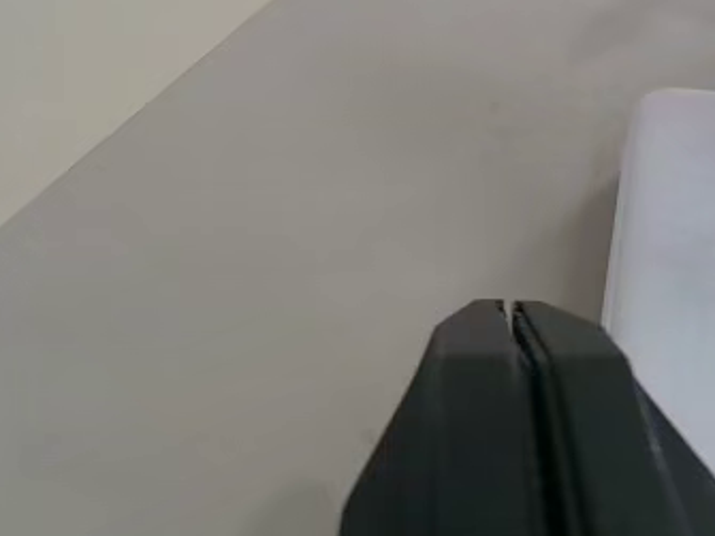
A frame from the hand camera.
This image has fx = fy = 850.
Any idea how far the surface at (265,43) is from the surface at (54,225)? A rough figure will do.
~15 cm
Identify the one closer to the camera: the surface at (357,494) or the surface at (265,3).
the surface at (357,494)
Estimate the distance between the camera and the surface at (692,257). A rough figure will do.
~20 cm
Could you estimate how far the surface at (500,133) is from the camera? A rough figure will do.
~32 cm
Please determine whether the surface at (54,225) is closer to the camera than the surface at (265,43).
yes
